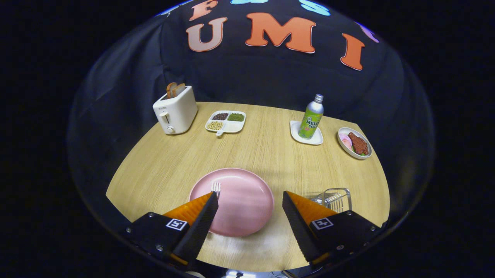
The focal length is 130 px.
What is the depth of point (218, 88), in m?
0.705
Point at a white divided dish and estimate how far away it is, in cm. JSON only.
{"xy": [232, 126], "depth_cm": 48.7}
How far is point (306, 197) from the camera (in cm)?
28.9
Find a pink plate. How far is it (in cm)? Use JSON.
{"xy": [246, 201], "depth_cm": 28.2}
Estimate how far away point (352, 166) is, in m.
0.349
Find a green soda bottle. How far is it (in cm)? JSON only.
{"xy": [313, 114], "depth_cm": 36.9}
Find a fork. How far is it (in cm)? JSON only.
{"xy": [217, 185], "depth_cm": 30.8}
